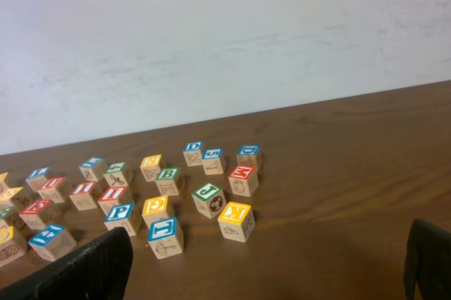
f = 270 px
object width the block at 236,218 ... 42 mm.
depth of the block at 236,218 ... 300 mm.
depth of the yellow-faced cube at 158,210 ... 332 mm.
